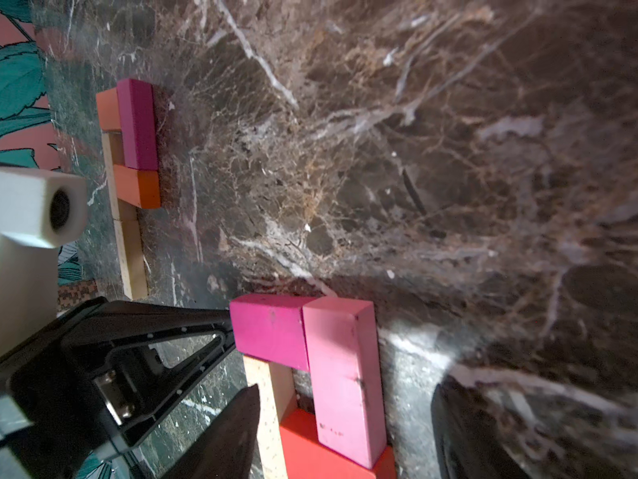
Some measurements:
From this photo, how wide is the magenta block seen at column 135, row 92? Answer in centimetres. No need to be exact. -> 3 centimetres
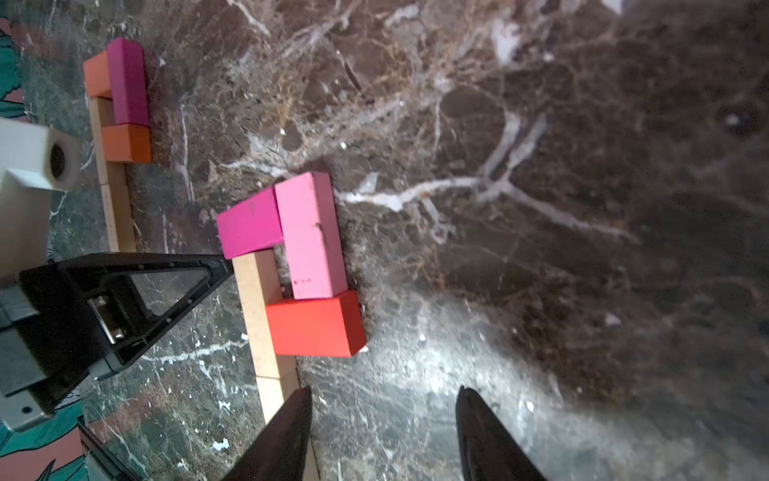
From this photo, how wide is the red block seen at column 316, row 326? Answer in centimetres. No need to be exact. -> 3 centimetres
